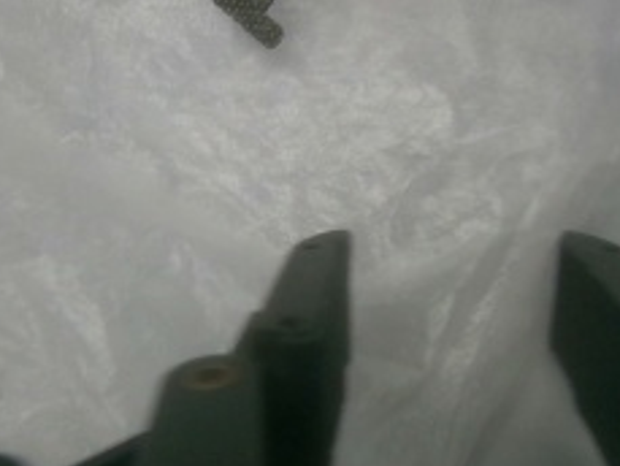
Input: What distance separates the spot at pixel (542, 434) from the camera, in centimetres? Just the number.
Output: 9.8
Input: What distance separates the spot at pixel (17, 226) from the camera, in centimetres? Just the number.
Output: 14.7
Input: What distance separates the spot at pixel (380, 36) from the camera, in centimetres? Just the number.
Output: 12.1
